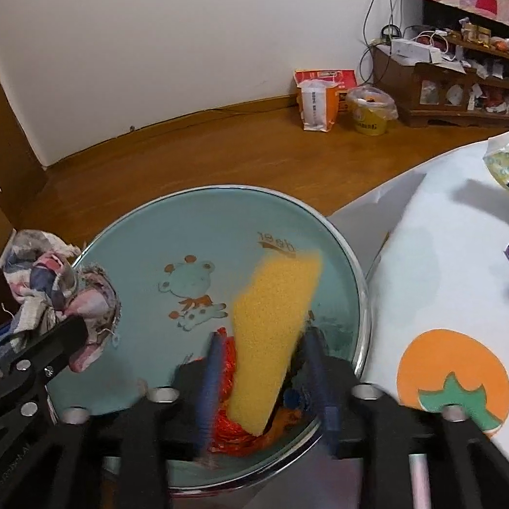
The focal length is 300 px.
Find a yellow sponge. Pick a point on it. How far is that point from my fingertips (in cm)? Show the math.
Where the fingertips would meet: pixel (262, 346), depth ≈ 12.9 cm
Yellow sponge: pixel (270, 329), depth ≈ 10.8 cm
Ahead = object depth - fingertip depth = 10.8 - 12.9 = -2.1 cm
Right of the fingertips ≈ 0.3 cm
Down from the fingertips ≈ -1.3 cm
Straight-line distance = sqrt(ahead^2 + right^2 + down^2) = sqrt((-2.1)^2 + 0.3^2 + (-1.3)^2) = 2.5 cm
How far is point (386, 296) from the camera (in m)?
0.14
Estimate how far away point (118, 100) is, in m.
1.55
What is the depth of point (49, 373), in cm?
9.8
